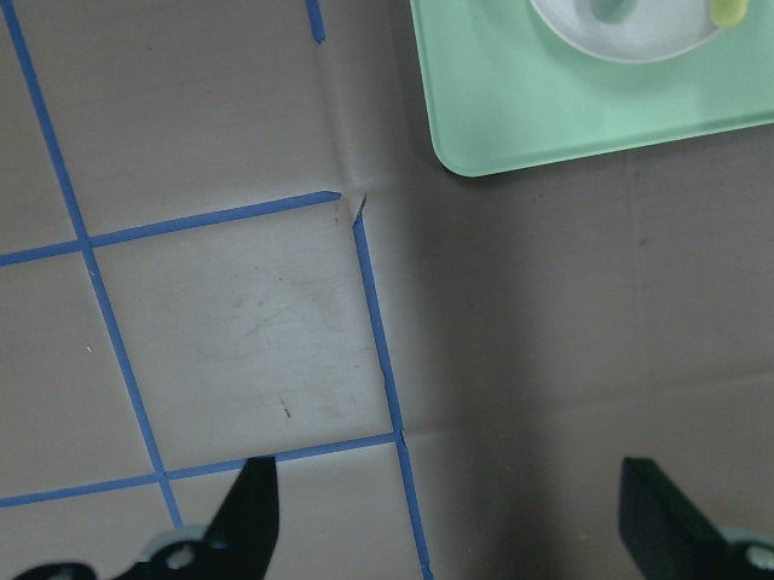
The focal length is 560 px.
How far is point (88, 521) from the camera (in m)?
0.554
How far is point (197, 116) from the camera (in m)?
0.464
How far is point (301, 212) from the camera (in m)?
0.485
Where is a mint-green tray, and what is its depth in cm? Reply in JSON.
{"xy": [517, 99], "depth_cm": 46.4}
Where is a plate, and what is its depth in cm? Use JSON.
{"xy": [619, 30], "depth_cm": 45.4}
